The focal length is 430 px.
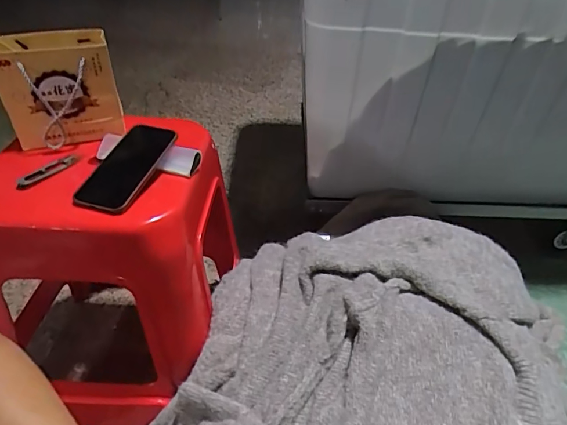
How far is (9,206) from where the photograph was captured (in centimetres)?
54.8

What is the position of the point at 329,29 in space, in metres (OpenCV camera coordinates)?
(0.083, -0.332, 0.759)

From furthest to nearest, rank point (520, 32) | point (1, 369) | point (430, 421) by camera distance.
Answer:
point (520, 32) → point (430, 421) → point (1, 369)

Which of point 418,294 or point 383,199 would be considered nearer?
point 418,294

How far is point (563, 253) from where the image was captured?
115.3 cm

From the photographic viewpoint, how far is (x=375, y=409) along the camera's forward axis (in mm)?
550

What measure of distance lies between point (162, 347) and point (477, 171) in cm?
80.9

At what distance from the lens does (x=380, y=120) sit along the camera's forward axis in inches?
36.43

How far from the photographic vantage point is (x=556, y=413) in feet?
1.92

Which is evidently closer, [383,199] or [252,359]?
[252,359]

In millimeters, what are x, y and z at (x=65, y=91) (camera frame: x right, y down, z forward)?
(-305, -170, 606)

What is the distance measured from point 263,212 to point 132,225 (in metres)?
0.72

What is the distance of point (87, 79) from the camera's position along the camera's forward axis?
0.61 meters

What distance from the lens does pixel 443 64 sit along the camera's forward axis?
796 millimetres

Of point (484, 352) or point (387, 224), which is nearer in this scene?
point (484, 352)

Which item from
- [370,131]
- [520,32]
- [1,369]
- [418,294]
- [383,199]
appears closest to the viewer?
[1,369]

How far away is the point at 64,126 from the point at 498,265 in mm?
752

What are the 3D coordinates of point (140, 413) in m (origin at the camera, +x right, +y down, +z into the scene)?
(-0.226, 0.320, 0.694)

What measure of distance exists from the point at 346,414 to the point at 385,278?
0.20 metres

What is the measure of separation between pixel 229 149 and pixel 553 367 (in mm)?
1121

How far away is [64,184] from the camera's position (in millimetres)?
588

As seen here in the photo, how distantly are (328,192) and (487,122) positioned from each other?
0.40m

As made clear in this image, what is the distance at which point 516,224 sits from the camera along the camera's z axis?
1133 mm
